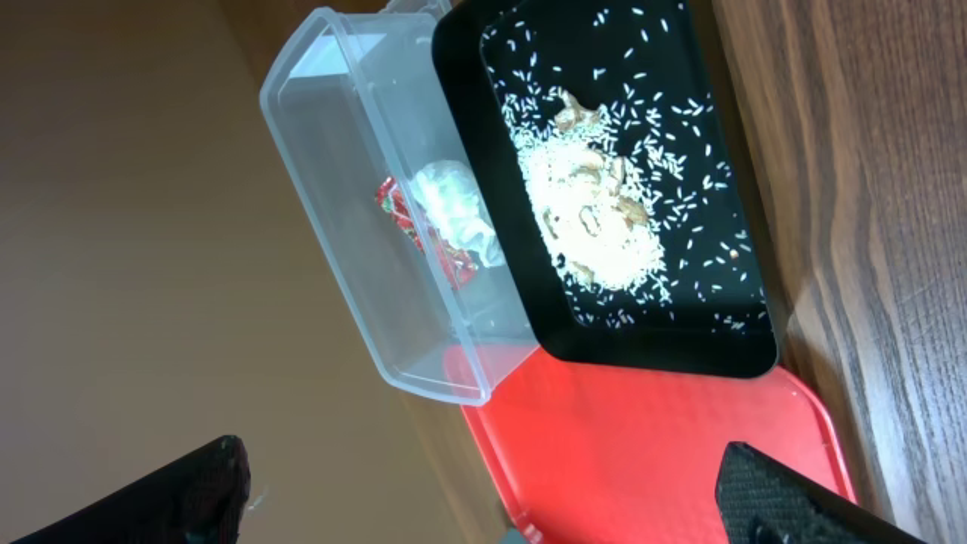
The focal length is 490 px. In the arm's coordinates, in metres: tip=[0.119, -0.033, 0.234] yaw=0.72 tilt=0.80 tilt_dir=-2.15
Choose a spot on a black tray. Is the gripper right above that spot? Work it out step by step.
Black tray: at (686, 337)
Where the gripper would land: (837, 131)
Error right in the picture ≈ -0.035 m
Error up in the picture ≈ -0.155 m
Picture right, in the arm's axes = (cos(yaw), sin(yaw)) = (cos(0.72), sin(0.72)) = (0.752, 0.659)
Picture up, in the arm's axes = (-sin(yaw), cos(yaw)) = (-0.659, 0.752)
Move = error right × picture right + error up × picture up = -0.035 × (0.752, 0.659) + (-0.155) × (-0.659, 0.752) = (0.076, -0.140) m
New position = tip + move = (0.119, -0.033) + (0.076, -0.140) = (0.195, -0.173) m
Distance to move = √(0.076² + (-0.140)²) = 0.159 m
Lined up (within 0.02 m)? 0.159 ≥ 0.02, so no
